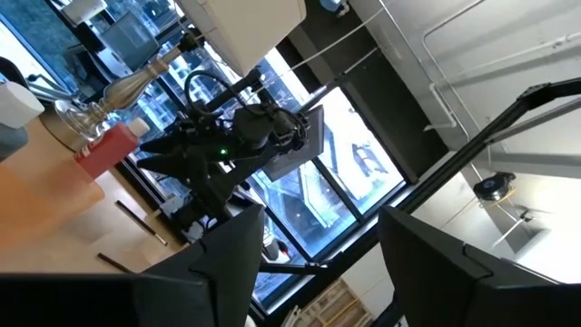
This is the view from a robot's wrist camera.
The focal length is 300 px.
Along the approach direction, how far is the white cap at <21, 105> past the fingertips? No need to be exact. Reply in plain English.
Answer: I'd say 11 cm.
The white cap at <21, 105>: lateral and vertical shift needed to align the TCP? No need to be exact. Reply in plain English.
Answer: 20 cm left and 3 cm up to line up with the white cap at <21, 105>.
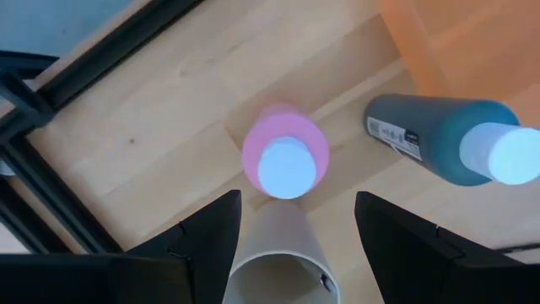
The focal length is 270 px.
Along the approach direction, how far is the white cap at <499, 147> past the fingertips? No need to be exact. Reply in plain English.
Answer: I'd say 2 cm.
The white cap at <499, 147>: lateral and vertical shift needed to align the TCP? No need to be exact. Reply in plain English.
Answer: 9 cm right and 2 cm up to line up with the white cap at <499, 147>.
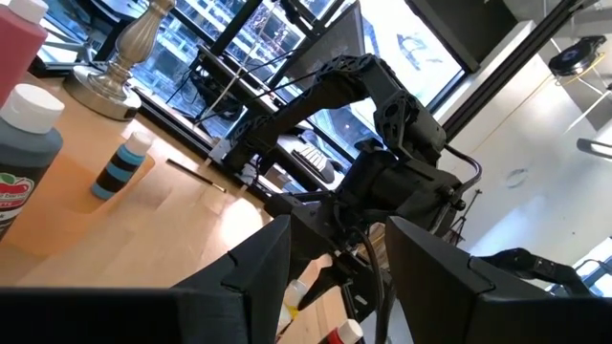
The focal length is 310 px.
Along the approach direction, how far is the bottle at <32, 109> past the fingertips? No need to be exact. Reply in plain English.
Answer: I'd say 11 cm.
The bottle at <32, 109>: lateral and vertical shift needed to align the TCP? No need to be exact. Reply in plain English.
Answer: 19 cm left and 3 cm up to line up with the bottle at <32, 109>.
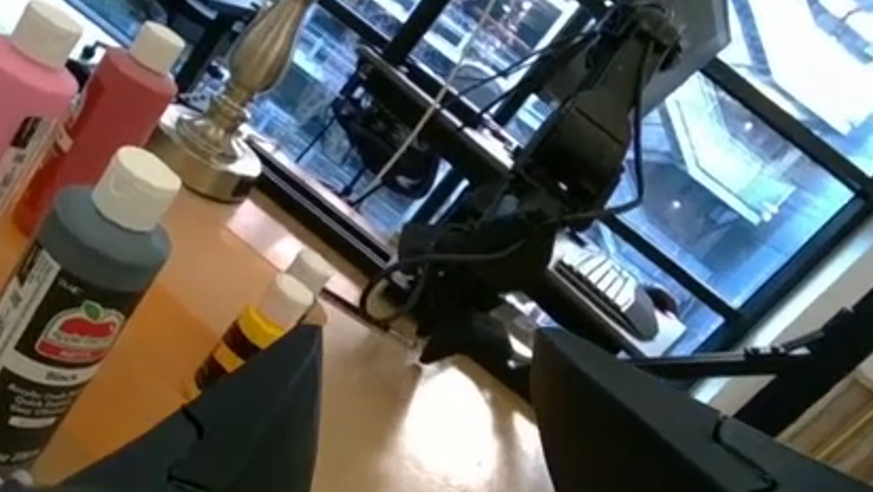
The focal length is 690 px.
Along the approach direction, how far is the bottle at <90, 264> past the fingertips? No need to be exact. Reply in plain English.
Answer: I'd say 14 cm.
